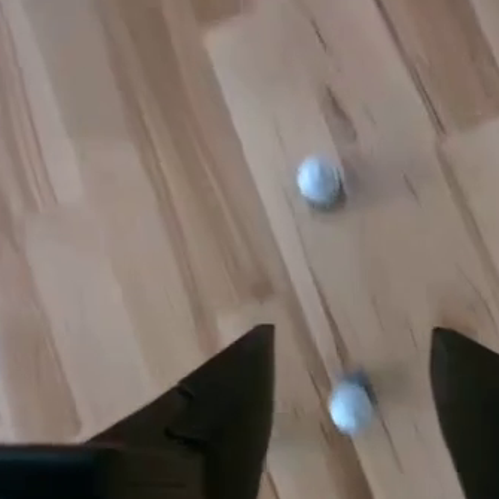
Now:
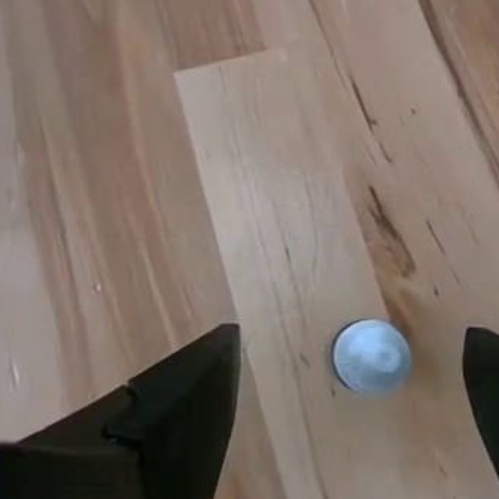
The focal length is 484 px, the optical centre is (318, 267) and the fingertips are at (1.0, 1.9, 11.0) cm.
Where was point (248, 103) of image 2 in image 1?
[248, 46]
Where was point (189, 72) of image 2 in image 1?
[211, 33]
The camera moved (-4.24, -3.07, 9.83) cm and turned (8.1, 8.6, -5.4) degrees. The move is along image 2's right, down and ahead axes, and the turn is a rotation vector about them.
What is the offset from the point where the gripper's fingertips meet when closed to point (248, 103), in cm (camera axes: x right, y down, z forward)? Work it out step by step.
In image 1: (248, 46)
Lens distortion: small
With the camera's turn undone = (248, 46) rotated by (-8.1, -8.6, 5.4) degrees = (195, 110)
Disparity in x = 195 - 248 = -53 px
Pixels from centre = 195 - 318 = -123 px
Depth = (focal length * move right - pixels from centre * move ahead) / disparity = (484 * (-4.24) - (-123) * 9.83) / (-53) = (-2052.16 - (-1209.09)) / (-53) = -843.07 / (-53) = 15.9 cm
Right of the camera = (x - centre x) * depth / focal length = (248 - 318) * 15.9 / 484 = -2.3 cm
Down from the camera = (y - centre y) * depth / focal length = (103 - 267) * 15.9 / 484 = -5.4 cm
Offset = (right, down, depth) - fingertips = (-2.3, -5.4, 15.9) - (1.0, 1.9, 11.0) = (-3.3, -7.3, 4.9) cm
Is that point where the fingertips would close? no
